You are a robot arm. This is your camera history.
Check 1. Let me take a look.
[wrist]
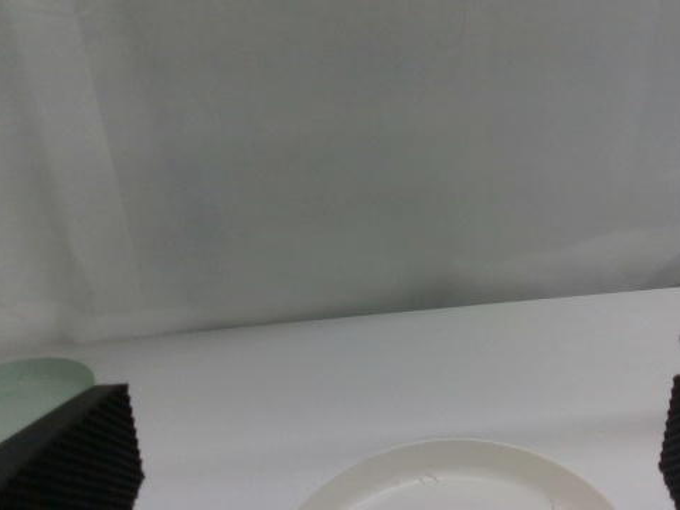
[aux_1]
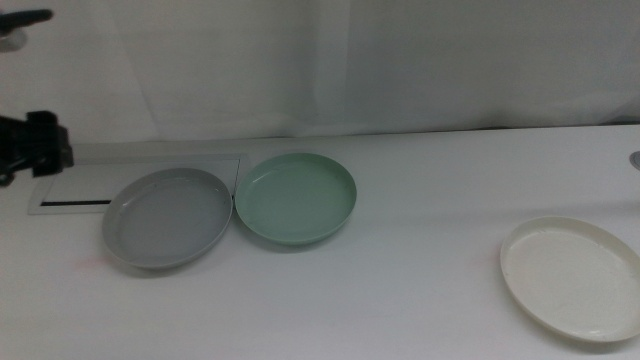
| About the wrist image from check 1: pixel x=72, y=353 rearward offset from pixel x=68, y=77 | 3.5 inches |
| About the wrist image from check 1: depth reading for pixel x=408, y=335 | 22.6 inches |
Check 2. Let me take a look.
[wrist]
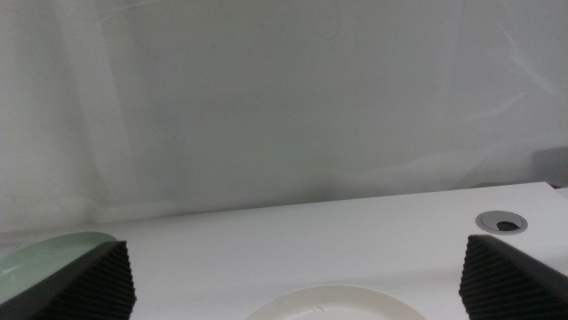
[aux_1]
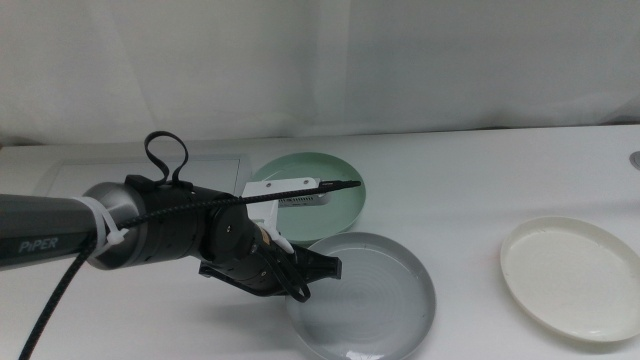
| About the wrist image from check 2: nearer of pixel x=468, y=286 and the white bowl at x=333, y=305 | pixel x=468, y=286 |
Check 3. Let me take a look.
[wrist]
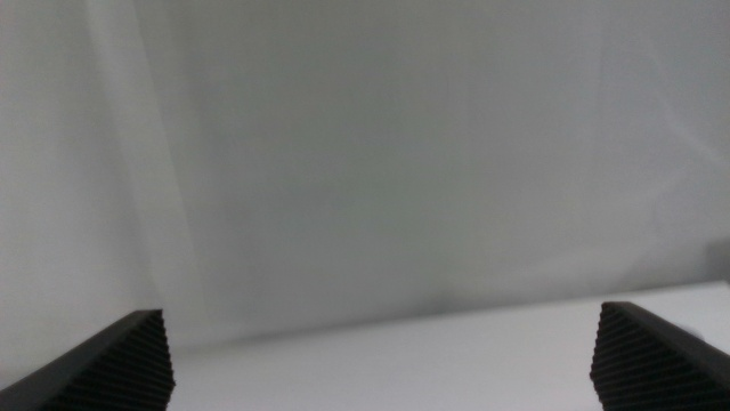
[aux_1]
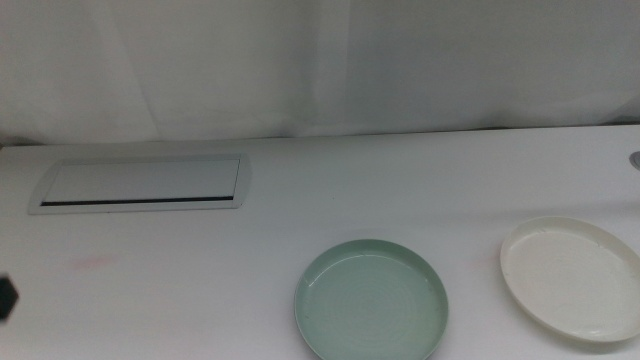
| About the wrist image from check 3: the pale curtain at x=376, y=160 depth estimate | 23.3 inches |
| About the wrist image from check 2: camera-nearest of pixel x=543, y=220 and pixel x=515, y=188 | pixel x=543, y=220 |
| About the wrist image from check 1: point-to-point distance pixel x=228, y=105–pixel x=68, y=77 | 5.3 inches |
